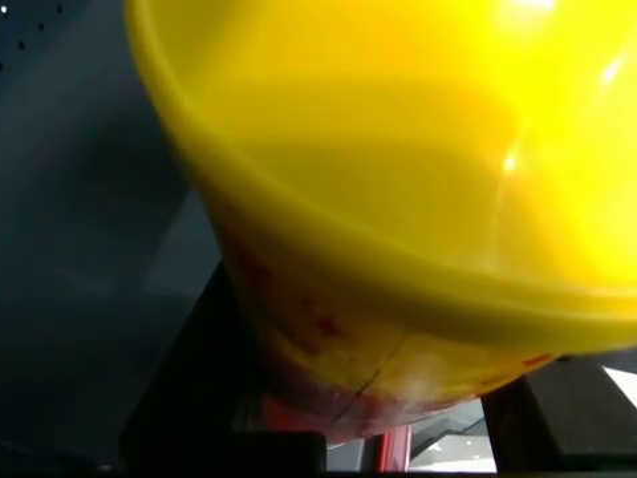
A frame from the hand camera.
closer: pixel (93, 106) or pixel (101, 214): pixel (101, 214)
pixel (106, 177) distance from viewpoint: 10.9 in
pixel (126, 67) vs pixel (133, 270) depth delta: 3.5 in
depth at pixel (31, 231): 9.9 in
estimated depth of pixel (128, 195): 10.6 in
